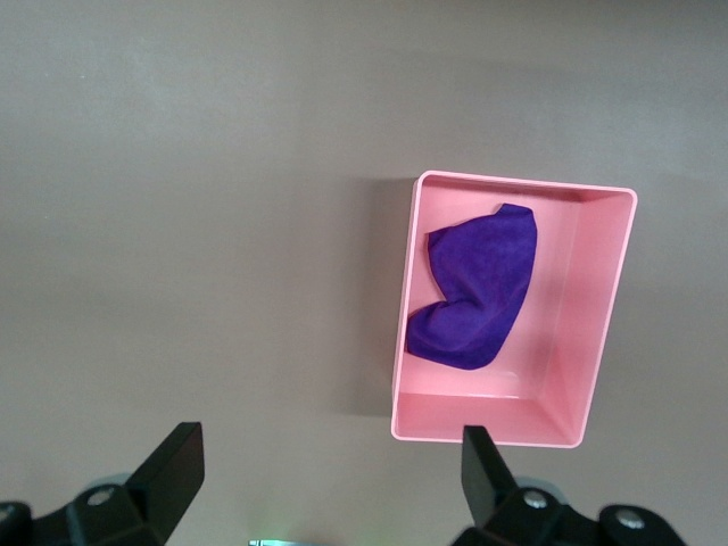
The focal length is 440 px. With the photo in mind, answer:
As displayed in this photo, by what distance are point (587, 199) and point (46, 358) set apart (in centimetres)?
74.7

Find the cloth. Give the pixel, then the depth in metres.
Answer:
(479,284), 0.546 metres

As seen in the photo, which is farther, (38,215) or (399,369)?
(38,215)

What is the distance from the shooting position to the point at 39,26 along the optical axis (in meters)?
0.503

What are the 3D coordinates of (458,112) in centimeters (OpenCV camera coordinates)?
(11.3, -20.0, 54.0)

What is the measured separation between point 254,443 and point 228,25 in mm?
552

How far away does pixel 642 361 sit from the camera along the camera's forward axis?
2.062 ft

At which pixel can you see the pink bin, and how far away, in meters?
(593, 341), 0.527 meters

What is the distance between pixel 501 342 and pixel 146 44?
57.6 centimetres

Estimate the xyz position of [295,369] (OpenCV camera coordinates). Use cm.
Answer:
(-10.0, 13.2, 61.4)

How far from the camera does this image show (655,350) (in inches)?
24.63

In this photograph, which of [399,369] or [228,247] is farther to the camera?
[228,247]

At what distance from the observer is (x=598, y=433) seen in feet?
2.150

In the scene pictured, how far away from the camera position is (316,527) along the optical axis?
2.228 feet

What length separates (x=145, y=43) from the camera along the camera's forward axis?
511 mm

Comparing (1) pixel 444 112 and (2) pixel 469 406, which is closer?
(1) pixel 444 112

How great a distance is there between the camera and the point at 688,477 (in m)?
0.678

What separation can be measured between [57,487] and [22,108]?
0.532 m

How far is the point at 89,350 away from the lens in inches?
23.53
